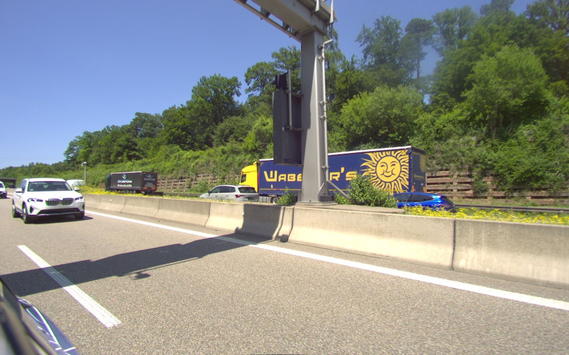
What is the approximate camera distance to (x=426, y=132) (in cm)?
2784

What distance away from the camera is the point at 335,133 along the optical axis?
53530 mm

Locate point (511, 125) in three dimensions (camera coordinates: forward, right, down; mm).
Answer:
(23992, 18774, -4046)

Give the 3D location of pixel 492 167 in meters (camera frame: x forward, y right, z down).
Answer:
(23.61, 17.00, -0.66)

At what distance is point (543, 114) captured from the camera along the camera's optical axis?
2328 centimetres

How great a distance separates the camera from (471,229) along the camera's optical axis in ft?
15.8

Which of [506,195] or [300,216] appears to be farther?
[506,195]

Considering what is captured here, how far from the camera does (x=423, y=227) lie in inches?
208

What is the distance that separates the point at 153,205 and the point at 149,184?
3733 centimetres

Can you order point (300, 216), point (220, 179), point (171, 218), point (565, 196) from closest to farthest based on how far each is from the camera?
1. point (300, 216)
2. point (171, 218)
3. point (565, 196)
4. point (220, 179)

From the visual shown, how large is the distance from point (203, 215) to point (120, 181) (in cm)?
4943

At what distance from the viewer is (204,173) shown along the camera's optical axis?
50.4m

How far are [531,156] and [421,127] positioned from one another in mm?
9343

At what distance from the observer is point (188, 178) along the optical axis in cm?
5403

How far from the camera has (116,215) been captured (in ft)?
44.5

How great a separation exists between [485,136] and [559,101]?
5.05 meters

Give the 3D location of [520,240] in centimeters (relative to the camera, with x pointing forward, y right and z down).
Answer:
(433, 352, 91)

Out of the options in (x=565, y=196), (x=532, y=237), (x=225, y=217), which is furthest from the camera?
(x=565, y=196)

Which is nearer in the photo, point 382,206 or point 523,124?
point 382,206

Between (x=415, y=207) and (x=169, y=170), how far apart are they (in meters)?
57.8

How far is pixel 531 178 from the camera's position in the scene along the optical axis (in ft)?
72.0

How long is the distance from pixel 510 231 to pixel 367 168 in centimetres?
374

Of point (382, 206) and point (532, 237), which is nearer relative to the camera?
point (532, 237)
